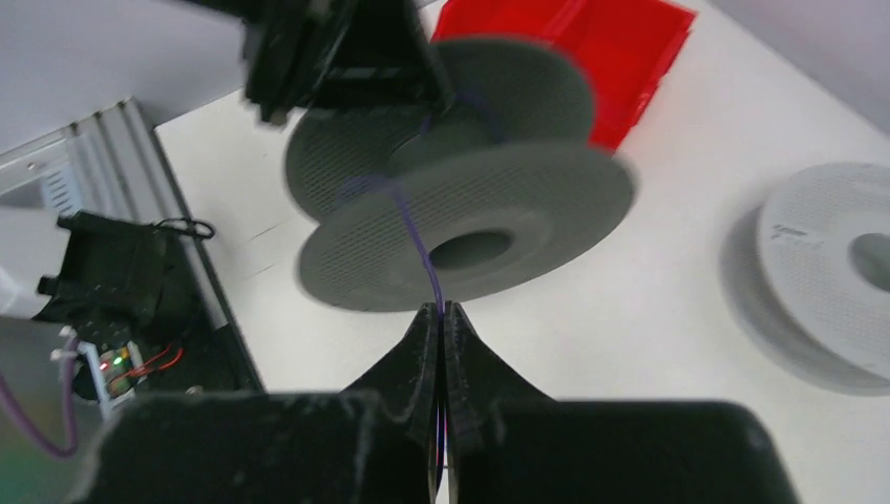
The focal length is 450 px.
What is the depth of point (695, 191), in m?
0.48
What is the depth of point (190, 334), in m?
0.42
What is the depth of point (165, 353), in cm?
41.5
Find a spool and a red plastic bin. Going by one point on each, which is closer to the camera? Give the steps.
Spool: at (807, 247), depth: about 37.8 cm
Red plastic bin: at (619, 36), depth: about 54.6 cm
Comparison: 37.8 < 54.6
Closer to the camera: spool
